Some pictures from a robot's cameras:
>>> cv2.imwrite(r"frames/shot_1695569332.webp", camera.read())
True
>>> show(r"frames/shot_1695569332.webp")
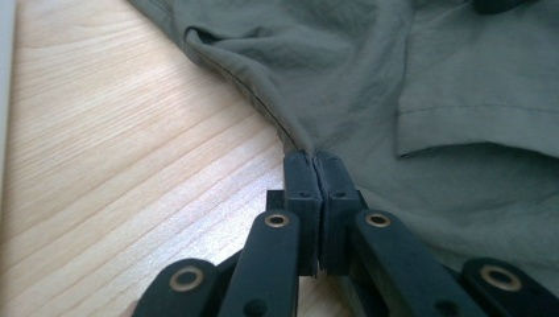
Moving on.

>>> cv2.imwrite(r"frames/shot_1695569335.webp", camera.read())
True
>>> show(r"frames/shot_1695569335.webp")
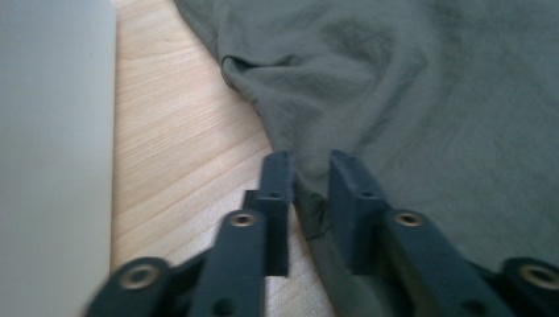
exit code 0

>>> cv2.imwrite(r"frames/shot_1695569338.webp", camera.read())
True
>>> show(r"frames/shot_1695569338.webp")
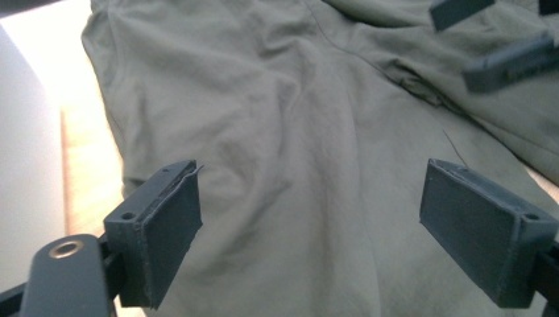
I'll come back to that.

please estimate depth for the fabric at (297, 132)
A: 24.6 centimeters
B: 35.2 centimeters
A
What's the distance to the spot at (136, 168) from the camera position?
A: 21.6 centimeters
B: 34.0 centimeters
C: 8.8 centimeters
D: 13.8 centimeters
A
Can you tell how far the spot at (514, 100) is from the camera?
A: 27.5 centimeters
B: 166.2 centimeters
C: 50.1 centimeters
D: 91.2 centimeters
A
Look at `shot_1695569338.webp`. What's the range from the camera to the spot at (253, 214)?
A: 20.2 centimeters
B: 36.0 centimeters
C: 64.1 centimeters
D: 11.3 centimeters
A
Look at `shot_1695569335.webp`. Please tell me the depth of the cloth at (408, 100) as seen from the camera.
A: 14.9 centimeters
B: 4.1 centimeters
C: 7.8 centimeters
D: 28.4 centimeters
A
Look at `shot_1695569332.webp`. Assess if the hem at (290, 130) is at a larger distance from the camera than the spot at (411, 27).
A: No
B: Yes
A
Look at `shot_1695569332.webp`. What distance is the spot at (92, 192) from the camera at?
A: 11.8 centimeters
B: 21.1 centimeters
A
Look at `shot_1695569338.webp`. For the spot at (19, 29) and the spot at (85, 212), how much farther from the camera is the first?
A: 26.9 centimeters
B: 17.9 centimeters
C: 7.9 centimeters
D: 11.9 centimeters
D
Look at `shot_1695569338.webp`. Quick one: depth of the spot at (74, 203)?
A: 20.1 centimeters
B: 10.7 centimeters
A
